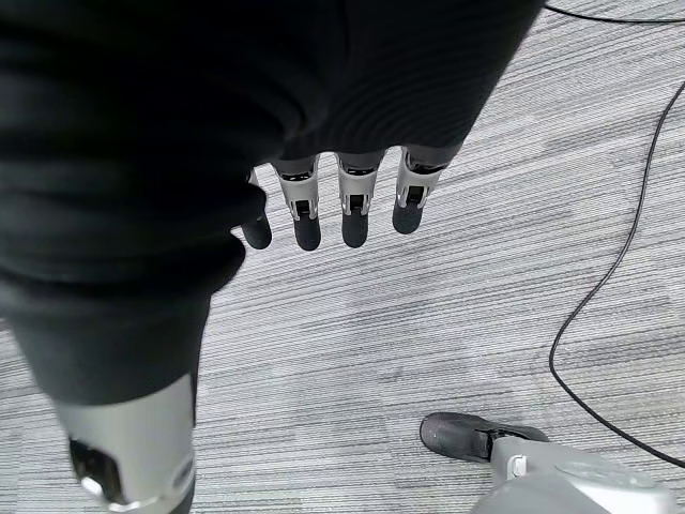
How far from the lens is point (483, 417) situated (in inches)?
22.13

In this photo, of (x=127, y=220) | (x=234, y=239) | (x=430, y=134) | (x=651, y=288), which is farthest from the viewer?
(x=651, y=288)

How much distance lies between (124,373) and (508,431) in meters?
0.607

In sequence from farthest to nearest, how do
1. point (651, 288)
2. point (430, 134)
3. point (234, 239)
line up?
point (651, 288), point (430, 134), point (234, 239)

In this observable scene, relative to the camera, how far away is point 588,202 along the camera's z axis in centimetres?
57.0

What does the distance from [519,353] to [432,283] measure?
0.177 metres

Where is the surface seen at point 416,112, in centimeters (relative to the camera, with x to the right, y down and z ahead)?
(2.1, -3.7, 7.8)

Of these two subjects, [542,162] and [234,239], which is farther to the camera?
[542,162]

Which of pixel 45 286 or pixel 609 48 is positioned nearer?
pixel 45 286

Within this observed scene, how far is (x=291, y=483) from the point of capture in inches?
25.49

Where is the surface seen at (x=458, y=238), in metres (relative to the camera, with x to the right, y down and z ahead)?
(0.243, -0.065, 0.622)

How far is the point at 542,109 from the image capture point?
24.40 inches

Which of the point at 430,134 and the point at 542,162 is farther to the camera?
the point at 542,162

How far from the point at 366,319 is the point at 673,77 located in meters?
0.662

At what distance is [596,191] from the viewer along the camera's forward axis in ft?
1.867

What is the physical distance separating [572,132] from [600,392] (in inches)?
17.25

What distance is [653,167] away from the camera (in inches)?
21.91

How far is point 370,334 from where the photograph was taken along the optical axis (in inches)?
25.13

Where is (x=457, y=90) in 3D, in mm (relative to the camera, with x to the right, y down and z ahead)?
(28, -39, 72)

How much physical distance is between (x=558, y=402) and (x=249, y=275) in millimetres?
604

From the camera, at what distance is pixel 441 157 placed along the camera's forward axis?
0.103m

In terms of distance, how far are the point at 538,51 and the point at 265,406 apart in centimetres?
86.2

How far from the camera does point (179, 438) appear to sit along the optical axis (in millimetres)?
60
